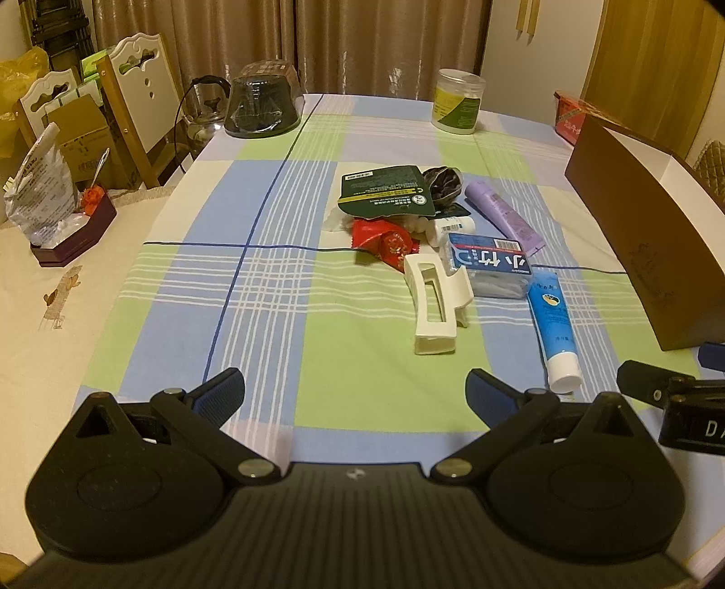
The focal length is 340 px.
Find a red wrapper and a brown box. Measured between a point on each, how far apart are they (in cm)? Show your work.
Red wrapper: at (386, 240), depth ≈ 30.0 cm
Brown box: at (630, 195), depth ≈ 30.5 cm
Gap across the image ≈ 32.3 cm
Depth gap = 30.5 − 30.0 = 0.5 cm
Total distance = √(gap across the image² + depth gap²) = √(32.3² + 0.5²) = 32.3 cm
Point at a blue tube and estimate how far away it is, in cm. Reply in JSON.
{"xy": [547, 301], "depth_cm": 27.3}
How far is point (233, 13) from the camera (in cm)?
101.3
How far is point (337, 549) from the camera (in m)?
0.041
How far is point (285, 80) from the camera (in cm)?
44.8
